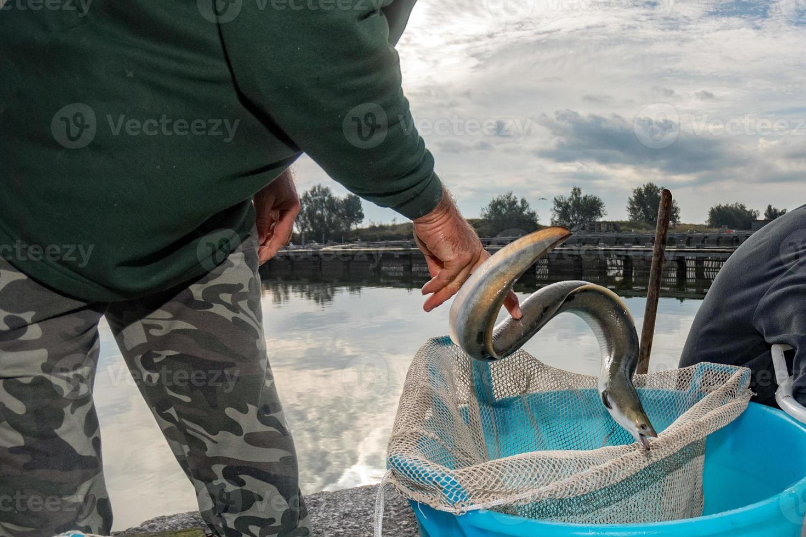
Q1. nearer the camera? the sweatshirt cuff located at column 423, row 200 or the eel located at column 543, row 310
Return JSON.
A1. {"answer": "sweatshirt cuff"}

